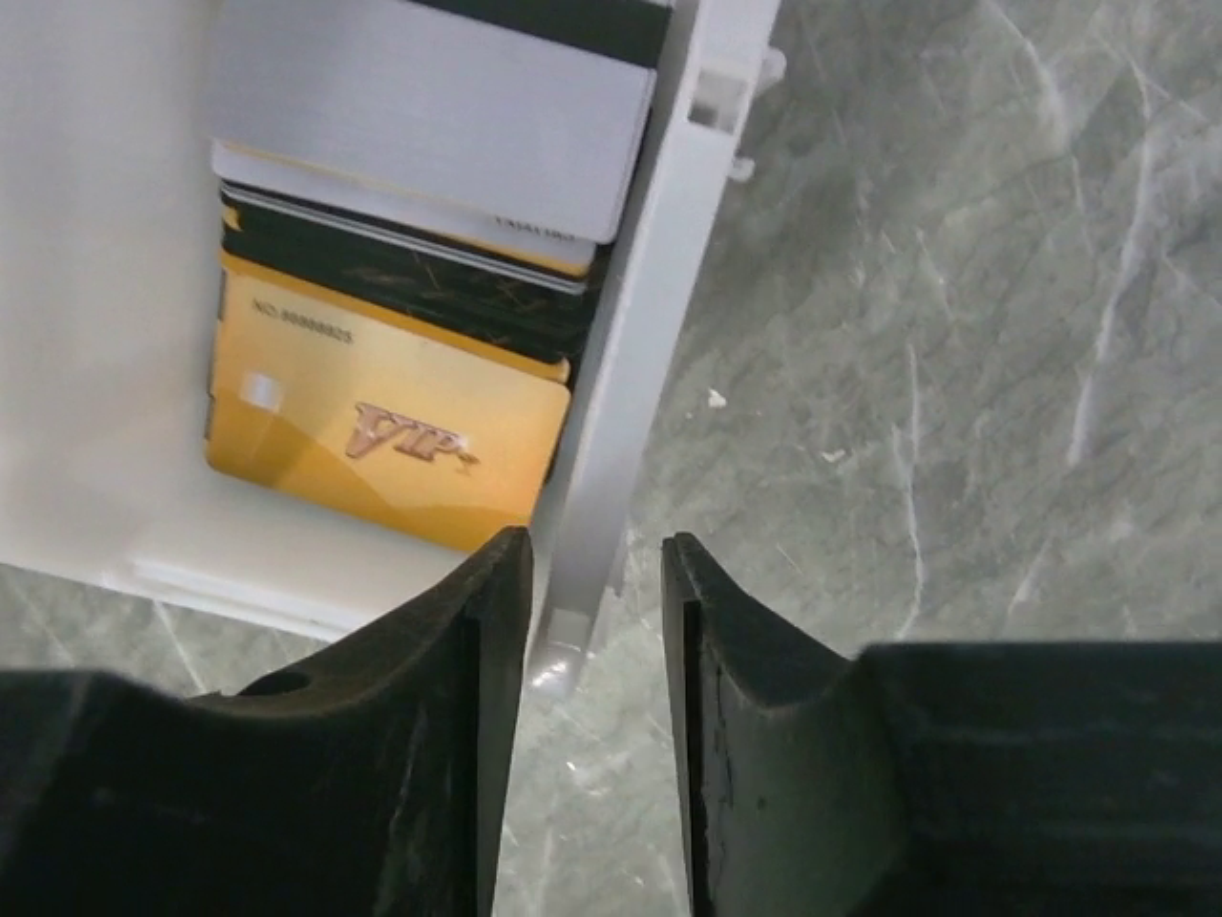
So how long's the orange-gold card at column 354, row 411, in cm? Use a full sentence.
Measured along its longest side, the orange-gold card at column 354, row 411 is about 8.5 centimetres.
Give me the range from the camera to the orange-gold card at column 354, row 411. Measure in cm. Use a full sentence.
The image puts the orange-gold card at column 354, row 411 at a depth of 18.0 centimetres.
